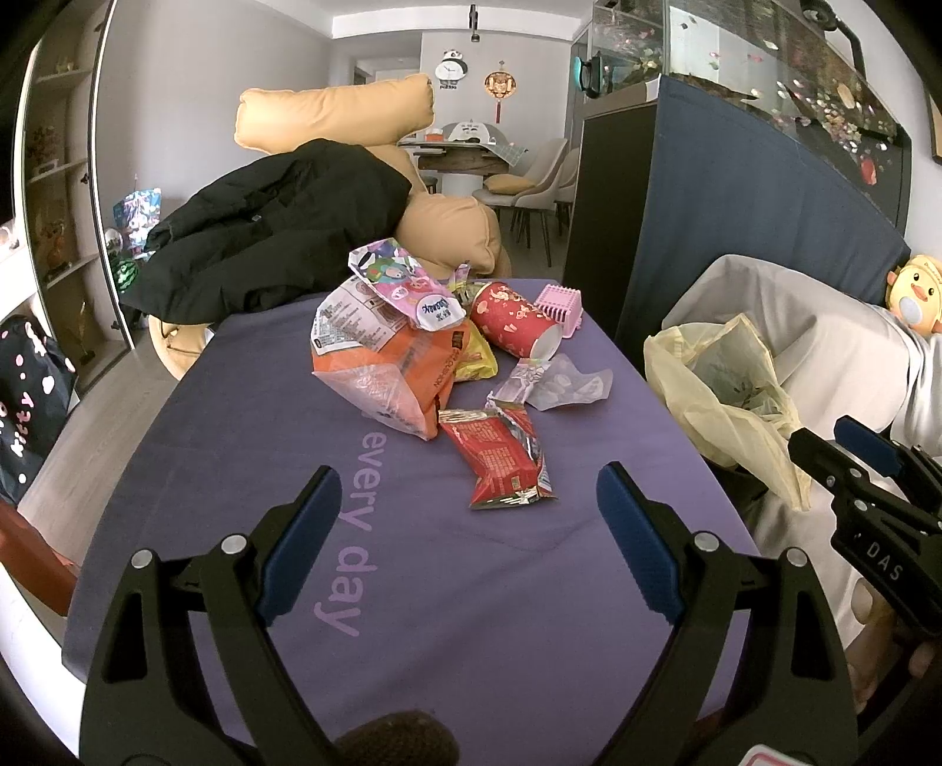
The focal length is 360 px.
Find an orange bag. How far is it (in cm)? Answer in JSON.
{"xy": [389, 372], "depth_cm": 25.9}
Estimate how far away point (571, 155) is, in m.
2.231
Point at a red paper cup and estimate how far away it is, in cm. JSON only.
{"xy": [514, 321], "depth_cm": 34.8}
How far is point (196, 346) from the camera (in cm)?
48.7
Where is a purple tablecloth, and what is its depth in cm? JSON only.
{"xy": [471, 590], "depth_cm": 18.3}
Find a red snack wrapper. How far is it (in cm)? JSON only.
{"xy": [500, 465], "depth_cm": 22.8}
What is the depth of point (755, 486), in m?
0.275
